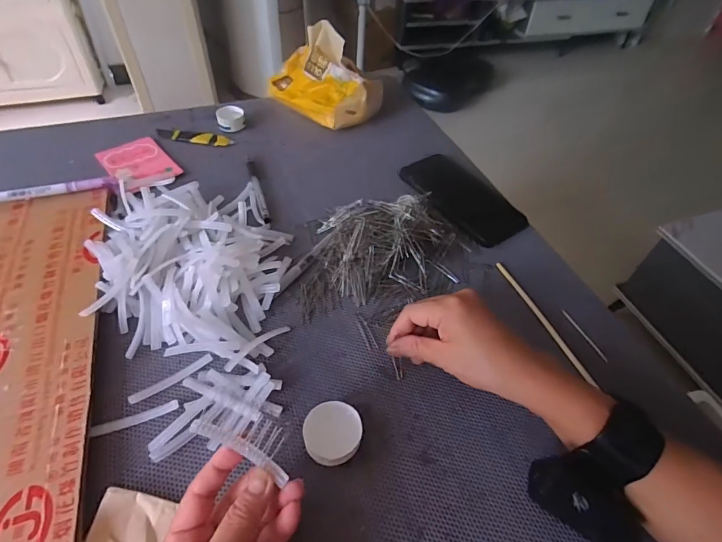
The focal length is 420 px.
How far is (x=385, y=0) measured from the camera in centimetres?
231.4

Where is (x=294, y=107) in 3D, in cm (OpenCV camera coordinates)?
(-9.9, -24.5, 63.0)

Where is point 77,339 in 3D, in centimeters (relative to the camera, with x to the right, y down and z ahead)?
(-23.6, 5.7, 36.0)

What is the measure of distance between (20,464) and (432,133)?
56.6 cm

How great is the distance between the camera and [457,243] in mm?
467

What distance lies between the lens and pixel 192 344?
37.0cm

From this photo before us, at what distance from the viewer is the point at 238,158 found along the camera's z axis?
55.9 cm

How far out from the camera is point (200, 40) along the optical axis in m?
1.692

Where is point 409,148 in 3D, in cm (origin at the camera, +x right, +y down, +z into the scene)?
(7.0, -17.5, 59.5)

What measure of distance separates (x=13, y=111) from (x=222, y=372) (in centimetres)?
232.0

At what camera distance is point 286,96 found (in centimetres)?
64.9

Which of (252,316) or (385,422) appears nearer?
(385,422)

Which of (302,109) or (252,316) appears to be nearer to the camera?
(252,316)

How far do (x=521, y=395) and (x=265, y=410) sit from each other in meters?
0.196

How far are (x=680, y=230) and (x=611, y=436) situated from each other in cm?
104.5

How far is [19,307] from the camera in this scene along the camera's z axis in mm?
378

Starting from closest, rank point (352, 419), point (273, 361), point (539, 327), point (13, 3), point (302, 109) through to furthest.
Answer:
point (352, 419) < point (273, 361) < point (539, 327) < point (302, 109) < point (13, 3)

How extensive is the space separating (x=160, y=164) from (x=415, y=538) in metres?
0.495

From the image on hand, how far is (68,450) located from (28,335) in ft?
0.382

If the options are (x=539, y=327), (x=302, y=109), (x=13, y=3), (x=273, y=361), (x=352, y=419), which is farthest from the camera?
(x=13, y=3)

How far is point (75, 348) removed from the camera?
0.355m

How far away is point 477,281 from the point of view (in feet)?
1.452

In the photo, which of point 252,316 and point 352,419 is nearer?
point 352,419
